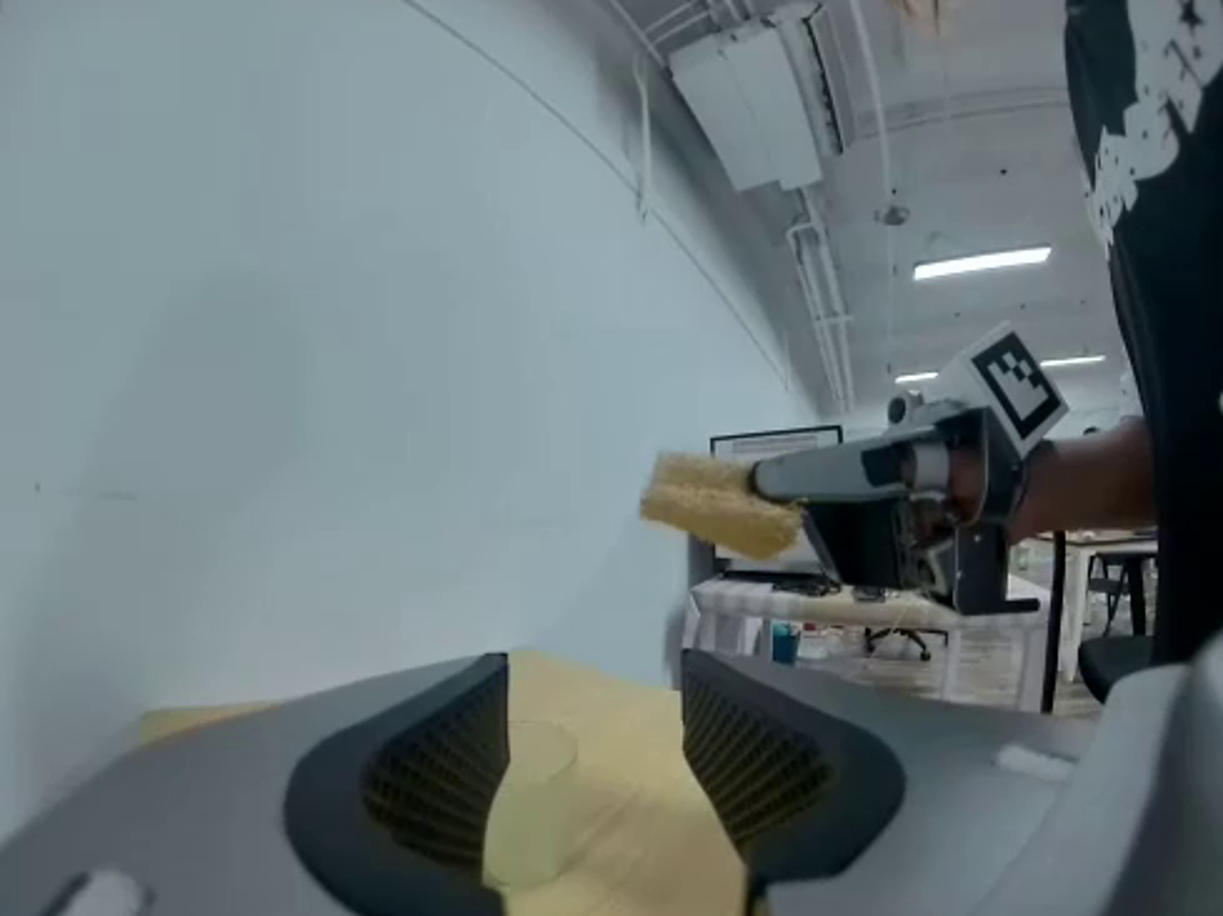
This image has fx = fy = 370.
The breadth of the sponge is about 5 centimetres.
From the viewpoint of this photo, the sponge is 20 centimetres away.
